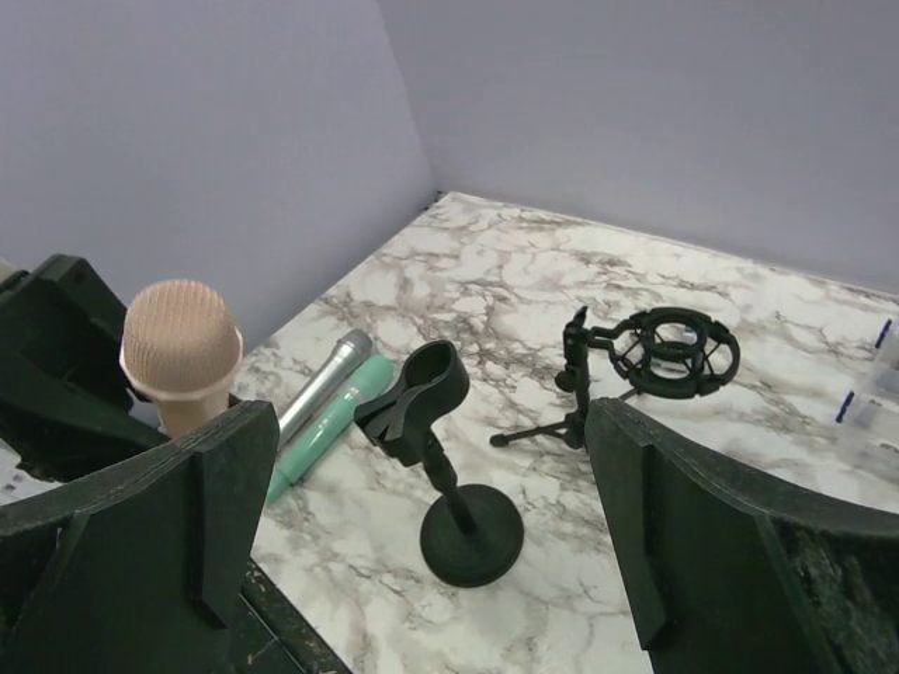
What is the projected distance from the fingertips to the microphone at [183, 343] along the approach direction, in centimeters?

Approx. 5.9 cm

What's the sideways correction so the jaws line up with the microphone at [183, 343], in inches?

3.9 in left

